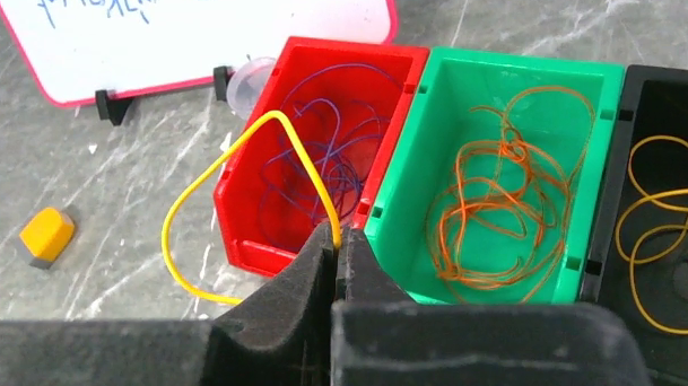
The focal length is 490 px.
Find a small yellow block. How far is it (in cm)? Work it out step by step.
Pixel: (49, 229)
Endpoints: (30, 221), (61, 252)
Size in pixels = √((61 - 30)² + (252 - 221)²) = 44 px
Actual size ≈ 4.5 cm
Depth = focal length · actual size / size in pixels = 490 · 4.5 / 44 = 50.1 cm
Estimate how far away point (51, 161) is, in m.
0.552
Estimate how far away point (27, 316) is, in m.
0.468
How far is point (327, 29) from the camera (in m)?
0.410
